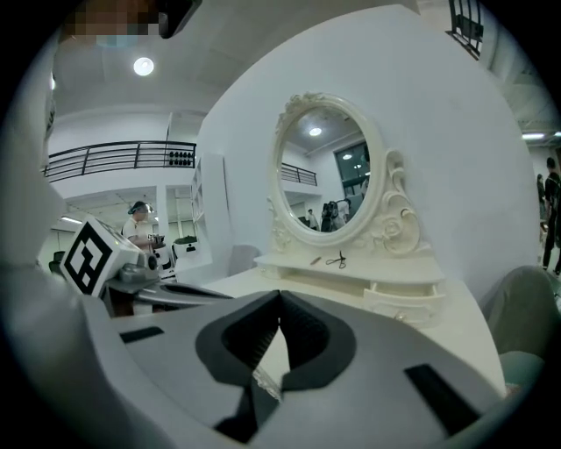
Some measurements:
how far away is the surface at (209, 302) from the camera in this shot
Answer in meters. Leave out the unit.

0.107

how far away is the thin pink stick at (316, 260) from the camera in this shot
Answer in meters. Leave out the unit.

0.495

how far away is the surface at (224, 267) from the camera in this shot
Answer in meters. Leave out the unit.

1.201

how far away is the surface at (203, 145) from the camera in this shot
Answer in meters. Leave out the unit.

2.147

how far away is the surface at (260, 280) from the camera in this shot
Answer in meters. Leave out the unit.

0.603

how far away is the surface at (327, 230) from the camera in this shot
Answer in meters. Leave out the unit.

0.530

